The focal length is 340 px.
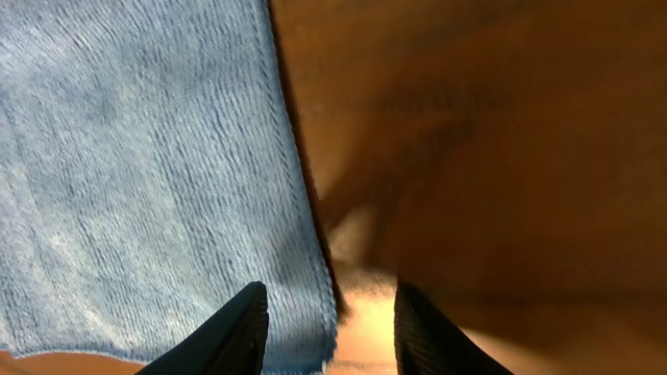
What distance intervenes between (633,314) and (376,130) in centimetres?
7.3

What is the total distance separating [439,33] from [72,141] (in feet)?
0.414

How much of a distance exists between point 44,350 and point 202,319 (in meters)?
0.100

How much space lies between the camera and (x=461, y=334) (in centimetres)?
6.5

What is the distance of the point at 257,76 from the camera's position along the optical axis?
8.9 centimetres

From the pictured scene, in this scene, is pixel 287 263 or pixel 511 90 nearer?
pixel 511 90

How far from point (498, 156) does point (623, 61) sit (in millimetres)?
29

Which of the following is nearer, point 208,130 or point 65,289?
point 208,130

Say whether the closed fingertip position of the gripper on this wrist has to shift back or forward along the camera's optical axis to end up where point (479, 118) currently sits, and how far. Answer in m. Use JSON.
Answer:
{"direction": "back", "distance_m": 0.017}

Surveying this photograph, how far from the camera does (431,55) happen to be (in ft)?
0.255

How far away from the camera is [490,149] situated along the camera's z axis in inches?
3.10

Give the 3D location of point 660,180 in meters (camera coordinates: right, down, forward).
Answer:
(0.068, -0.001, 0.070)

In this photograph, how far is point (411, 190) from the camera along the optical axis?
8.7 cm

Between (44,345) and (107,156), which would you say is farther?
(44,345)

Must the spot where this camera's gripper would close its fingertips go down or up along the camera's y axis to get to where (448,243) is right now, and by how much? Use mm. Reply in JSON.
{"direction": "up", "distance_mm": 20}

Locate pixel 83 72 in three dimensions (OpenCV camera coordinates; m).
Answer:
(-0.080, -0.037, 0.109)

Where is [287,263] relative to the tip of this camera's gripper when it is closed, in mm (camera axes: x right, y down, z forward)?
(-13, -12, 7)

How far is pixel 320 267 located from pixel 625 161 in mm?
77

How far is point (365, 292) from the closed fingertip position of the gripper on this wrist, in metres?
0.012

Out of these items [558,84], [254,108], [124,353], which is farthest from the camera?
[124,353]

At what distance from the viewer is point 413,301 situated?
0.081m

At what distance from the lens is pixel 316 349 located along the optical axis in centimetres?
10.7

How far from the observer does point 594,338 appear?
0.268 feet

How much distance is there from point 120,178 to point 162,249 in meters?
0.028

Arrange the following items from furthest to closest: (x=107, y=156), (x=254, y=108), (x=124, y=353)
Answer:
(x=124, y=353) > (x=107, y=156) > (x=254, y=108)

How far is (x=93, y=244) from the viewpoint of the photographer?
129 mm

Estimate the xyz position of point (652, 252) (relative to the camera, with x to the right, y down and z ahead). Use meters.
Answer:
(0.070, 0.015, 0.073)
